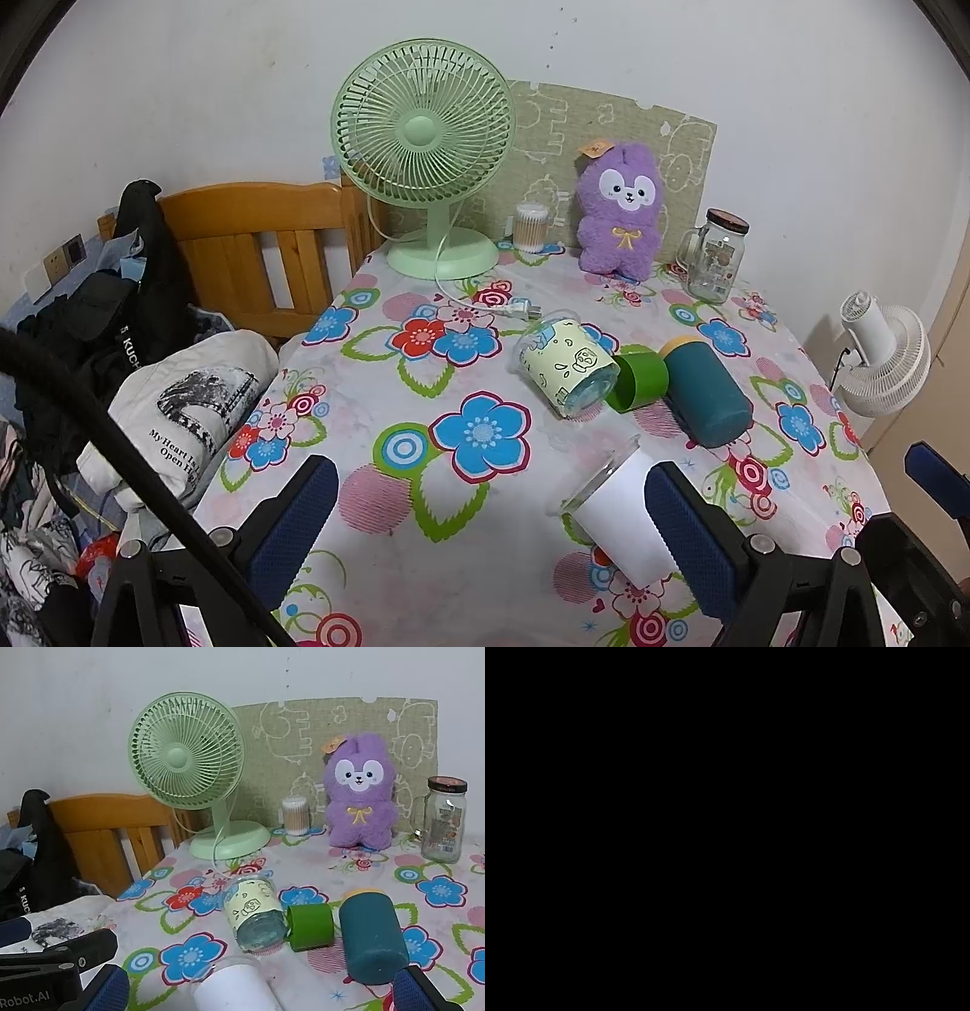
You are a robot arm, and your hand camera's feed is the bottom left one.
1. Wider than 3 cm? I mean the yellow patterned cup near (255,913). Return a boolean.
True
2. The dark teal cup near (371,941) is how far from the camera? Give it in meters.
0.294 m
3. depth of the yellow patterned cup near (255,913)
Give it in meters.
0.349 m
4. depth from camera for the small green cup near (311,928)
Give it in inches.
13.7 in
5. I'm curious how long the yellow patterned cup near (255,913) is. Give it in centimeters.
9.1 cm
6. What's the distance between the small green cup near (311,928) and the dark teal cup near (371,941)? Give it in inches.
3.0 in
